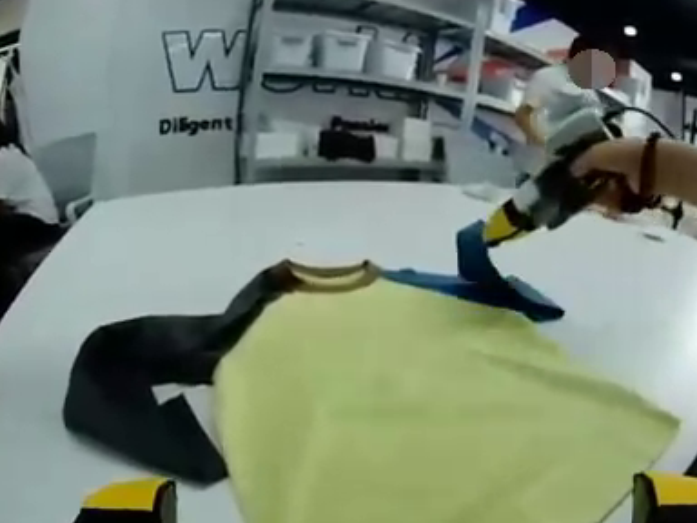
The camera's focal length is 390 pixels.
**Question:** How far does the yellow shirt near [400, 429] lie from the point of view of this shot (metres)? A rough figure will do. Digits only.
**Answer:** 0.26

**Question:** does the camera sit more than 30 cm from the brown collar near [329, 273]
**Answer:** Yes.

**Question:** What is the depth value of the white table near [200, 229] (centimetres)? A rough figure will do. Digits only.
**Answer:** 71

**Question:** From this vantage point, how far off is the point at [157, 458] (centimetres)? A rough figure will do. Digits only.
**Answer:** 22

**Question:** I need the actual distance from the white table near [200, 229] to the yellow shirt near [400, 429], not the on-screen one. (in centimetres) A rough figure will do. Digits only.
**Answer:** 58

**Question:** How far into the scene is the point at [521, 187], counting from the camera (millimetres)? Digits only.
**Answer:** 357

